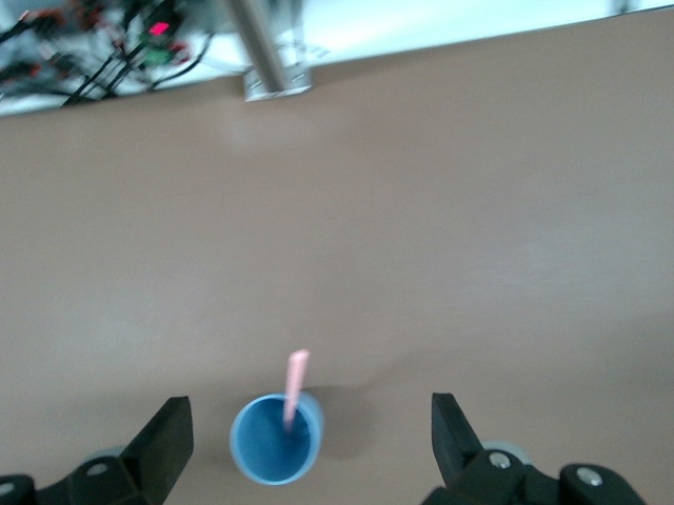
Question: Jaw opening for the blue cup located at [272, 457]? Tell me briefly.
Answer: Roughly 8.5cm.

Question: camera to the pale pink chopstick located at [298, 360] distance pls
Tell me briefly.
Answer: Roughly 38.3cm.

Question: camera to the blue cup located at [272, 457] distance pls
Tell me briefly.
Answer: Roughly 40.6cm.

